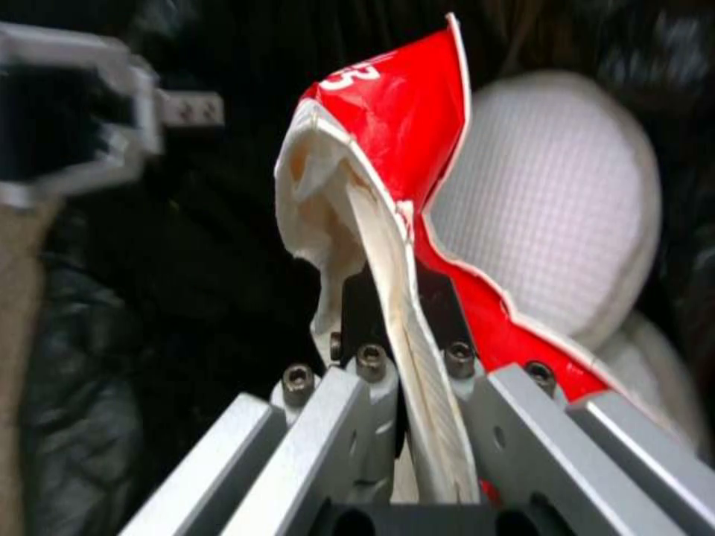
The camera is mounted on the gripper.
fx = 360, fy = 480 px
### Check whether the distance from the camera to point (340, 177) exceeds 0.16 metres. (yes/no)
No

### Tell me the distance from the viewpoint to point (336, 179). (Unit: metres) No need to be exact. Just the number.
0.12

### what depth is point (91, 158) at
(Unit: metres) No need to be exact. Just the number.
0.13

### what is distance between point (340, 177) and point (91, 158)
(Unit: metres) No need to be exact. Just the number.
0.09

